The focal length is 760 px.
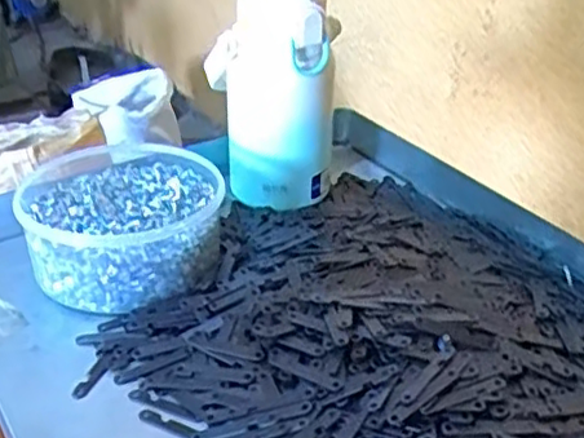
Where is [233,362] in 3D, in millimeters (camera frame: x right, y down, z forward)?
(-37, 90, 481)

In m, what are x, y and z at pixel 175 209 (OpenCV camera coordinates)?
(-0.089, -0.007, 0.580)

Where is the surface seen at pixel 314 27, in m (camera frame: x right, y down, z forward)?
(0.018, -0.148, 0.587)

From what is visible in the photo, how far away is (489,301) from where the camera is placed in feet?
1.68

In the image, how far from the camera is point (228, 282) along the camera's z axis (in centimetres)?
55.0

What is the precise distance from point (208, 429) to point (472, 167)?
1318 mm

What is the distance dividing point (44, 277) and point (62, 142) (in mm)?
1035

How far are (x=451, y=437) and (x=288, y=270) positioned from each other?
183 mm

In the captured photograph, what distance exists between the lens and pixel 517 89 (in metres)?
1.54

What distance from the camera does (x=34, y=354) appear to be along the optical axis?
1.687 ft

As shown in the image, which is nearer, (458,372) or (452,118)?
(458,372)

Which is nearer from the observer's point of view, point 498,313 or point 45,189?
point 498,313

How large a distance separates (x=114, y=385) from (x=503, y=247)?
0.31m

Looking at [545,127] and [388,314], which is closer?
[388,314]

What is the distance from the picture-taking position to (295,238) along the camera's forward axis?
1.980 feet

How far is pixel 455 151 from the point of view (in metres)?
1.70

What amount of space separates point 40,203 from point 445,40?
130.7 cm

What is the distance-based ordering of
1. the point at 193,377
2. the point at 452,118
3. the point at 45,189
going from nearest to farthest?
the point at 193,377 → the point at 45,189 → the point at 452,118

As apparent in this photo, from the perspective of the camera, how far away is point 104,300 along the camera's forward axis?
1.751 feet

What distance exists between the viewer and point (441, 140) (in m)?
1.73

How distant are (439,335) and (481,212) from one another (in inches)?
8.27

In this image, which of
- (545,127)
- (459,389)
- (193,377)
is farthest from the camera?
(545,127)

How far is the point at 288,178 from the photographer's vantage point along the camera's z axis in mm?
644
